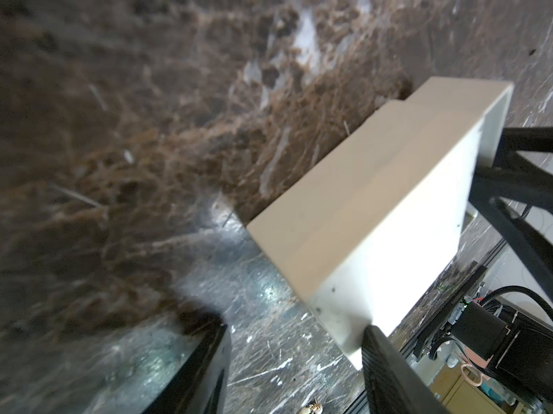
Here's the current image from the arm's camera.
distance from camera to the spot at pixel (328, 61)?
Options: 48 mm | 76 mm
76 mm
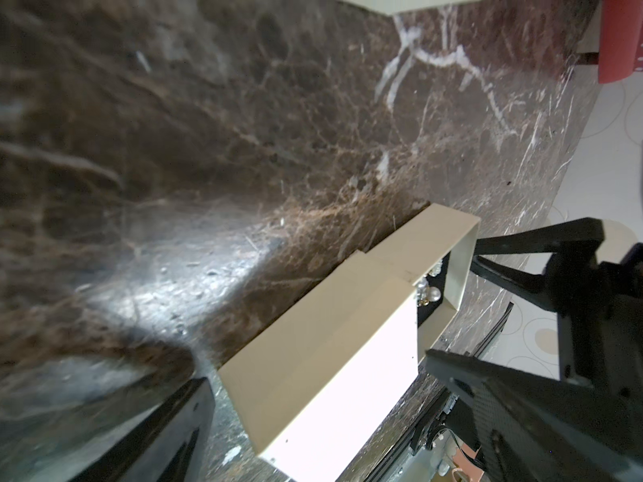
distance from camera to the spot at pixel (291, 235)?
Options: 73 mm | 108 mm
108 mm
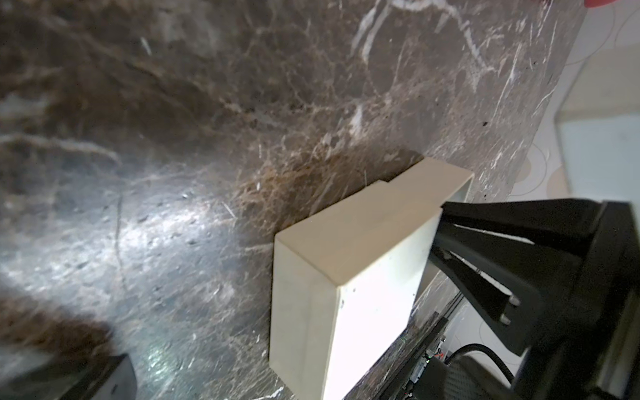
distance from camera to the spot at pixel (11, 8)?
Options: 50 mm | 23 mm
50 mm
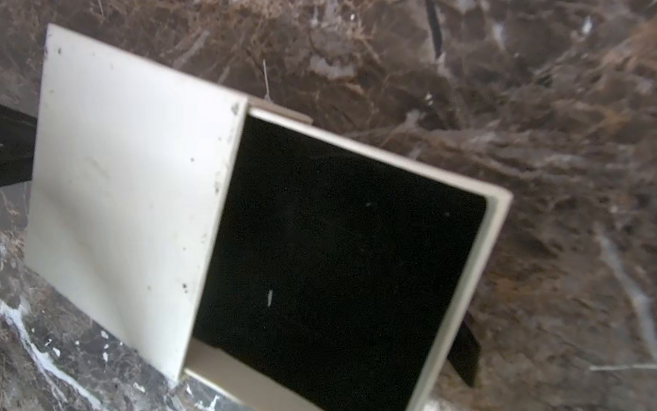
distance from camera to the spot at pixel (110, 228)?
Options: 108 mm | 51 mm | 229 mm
108 mm
